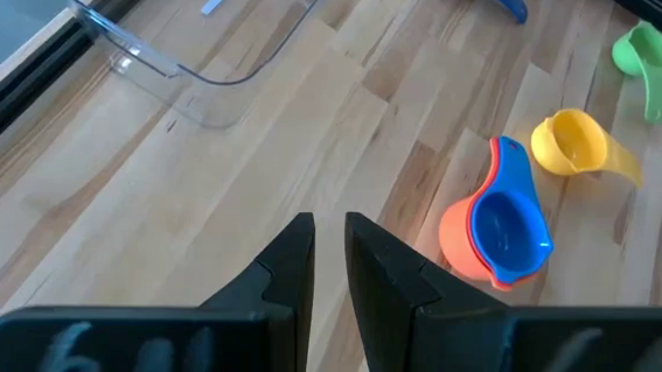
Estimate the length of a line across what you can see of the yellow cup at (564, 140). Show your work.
Physical size ≈ 10.5 cm
Endpoints: (531, 136), (628, 150)
Size in the image = √((628 - 531)² + (150 - 136)²) = 98 px
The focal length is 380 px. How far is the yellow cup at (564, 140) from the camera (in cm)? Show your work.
Distance = focal length × physical size / size in the image = 380 × 10.5 / 98 = 40.7 cm
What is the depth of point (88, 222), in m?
0.311
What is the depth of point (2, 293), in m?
0.282
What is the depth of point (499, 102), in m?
0.452
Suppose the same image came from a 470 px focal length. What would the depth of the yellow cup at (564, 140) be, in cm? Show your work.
Distance = focal length × physical size / size in the image = 470 × 10.5 / 98 = 50.4 cm
